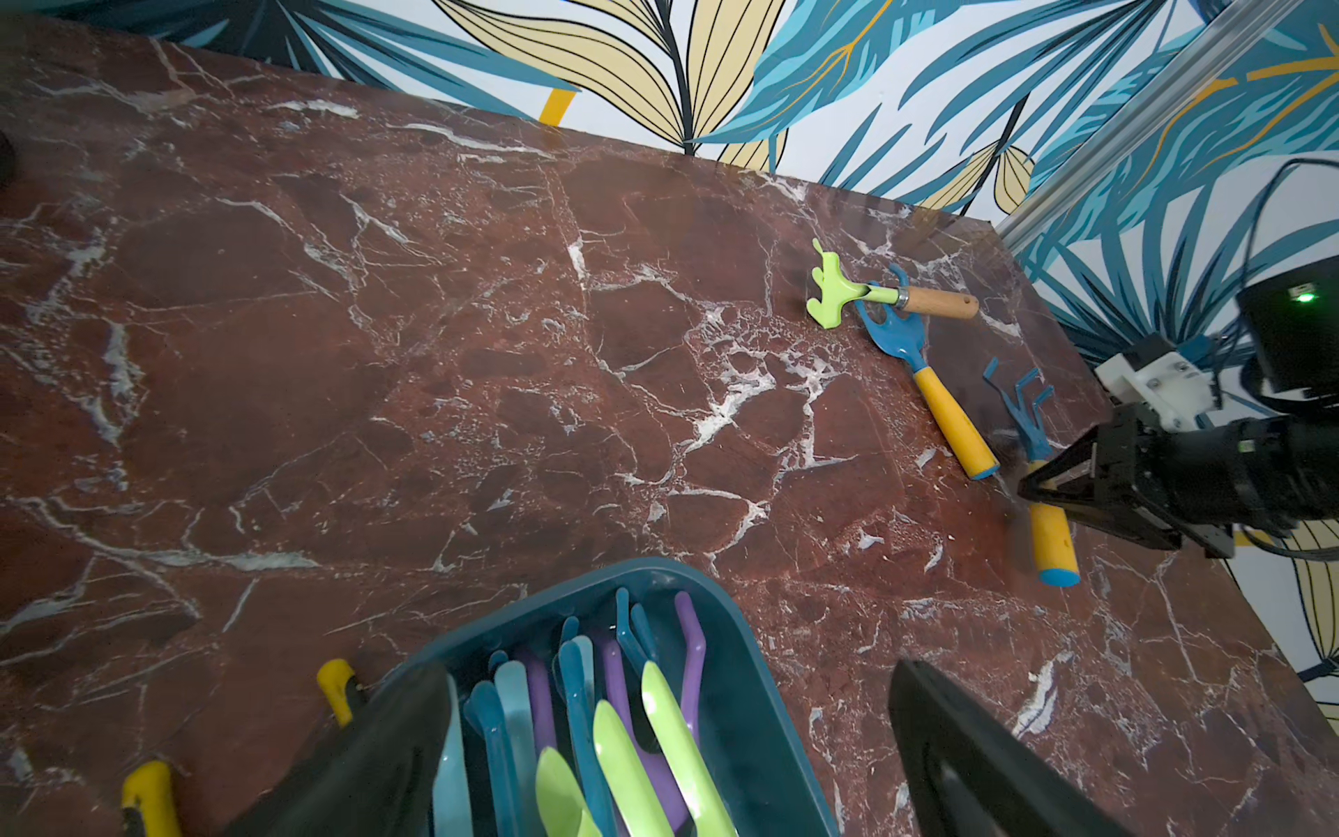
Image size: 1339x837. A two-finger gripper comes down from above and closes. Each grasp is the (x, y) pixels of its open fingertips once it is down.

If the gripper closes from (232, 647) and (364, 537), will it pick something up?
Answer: No

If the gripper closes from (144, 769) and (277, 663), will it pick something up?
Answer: No

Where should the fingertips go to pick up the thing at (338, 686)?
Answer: [[304, 719], [384, 655]]

